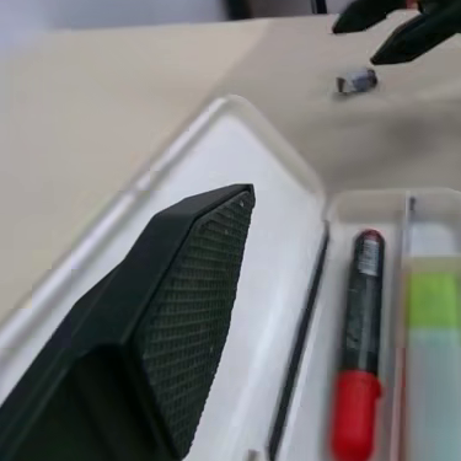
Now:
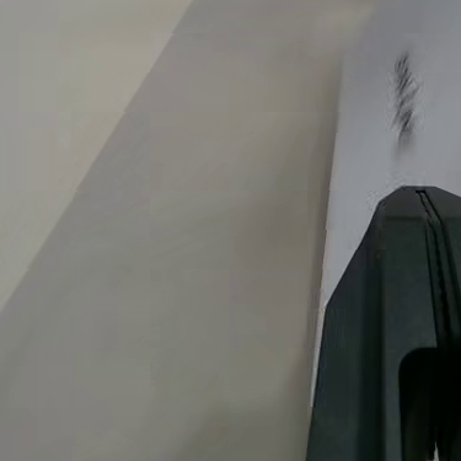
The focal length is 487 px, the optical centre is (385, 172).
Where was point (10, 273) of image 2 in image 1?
[13, 273]
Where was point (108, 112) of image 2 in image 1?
[123, 160]
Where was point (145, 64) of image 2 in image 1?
[163, 127]
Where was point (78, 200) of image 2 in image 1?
[82, 226]
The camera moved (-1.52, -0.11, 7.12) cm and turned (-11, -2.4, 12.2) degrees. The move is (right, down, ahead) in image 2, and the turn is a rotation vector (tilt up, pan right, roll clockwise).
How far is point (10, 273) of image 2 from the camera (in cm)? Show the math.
Match in image 1: (13, 273)
Lens distortion: too large to triangulate
Depth by eye ≈ 23.4 cm
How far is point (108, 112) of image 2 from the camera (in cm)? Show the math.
Match in image 1: (123, 160)
Lens distortion: small
Corrected for the turn = (123, 160) rotated by (11, 2.4, -12.2) degrees = (139, 121)
Parallax in x = 139 − 108 = 31 px
Pixels from centre = 139 − 385 = -246 px
Depth = (focal length × move right − pixels from centre × move ahead) ÷ parallax = (487 × (-1.52) − (-246) × 7.12) ÷ 31 = (-740.24 − (-1751.52)) ÷ 31 = 1011.28 ÷ 31 = 32.6 cm
